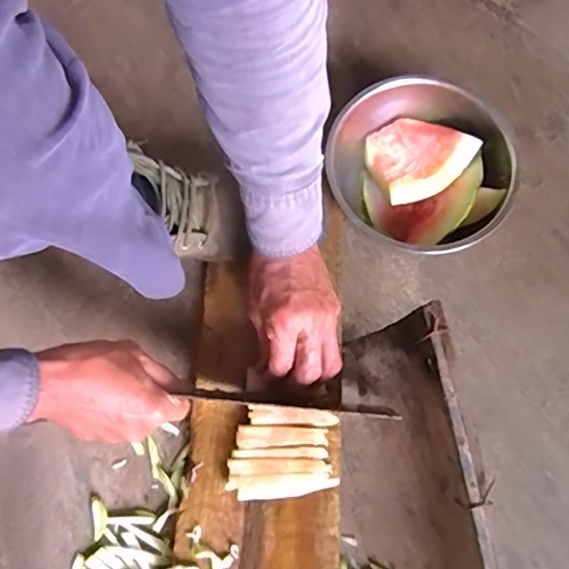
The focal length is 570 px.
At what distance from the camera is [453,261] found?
61.1 centimetres

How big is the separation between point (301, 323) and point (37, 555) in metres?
0.324

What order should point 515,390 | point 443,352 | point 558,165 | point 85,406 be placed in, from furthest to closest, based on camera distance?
point 558,165, point 515,390, point 443,352, point 85,406

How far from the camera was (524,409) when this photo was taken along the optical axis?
0.575 meters

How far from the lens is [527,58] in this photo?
675 mm

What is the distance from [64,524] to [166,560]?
10.2 cm

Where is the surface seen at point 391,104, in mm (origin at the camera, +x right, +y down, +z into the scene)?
(114, -191, 604)

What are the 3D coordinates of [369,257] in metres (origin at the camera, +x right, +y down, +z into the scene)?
(0.092, -0.030, 0.617)

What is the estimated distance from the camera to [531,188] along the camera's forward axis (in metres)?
0.638

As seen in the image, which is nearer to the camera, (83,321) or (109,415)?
(109,415)

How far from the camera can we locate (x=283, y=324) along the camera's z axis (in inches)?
18.43

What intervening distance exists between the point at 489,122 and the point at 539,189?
110 millimetres

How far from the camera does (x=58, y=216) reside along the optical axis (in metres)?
0.213

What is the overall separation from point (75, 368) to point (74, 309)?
0.201m

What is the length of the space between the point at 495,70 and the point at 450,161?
6.90 inches

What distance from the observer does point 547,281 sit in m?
0.607

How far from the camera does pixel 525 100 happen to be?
66.0cm

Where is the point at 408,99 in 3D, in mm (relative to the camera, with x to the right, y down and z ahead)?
(132, -196, 602)

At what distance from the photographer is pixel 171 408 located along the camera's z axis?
466 mm

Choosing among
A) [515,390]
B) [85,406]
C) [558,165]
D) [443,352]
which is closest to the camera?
[85,406]

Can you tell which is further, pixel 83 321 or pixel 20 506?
pixel 83 321

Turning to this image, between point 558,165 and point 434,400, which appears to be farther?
point 558,165

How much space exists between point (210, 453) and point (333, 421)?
0.404 feet
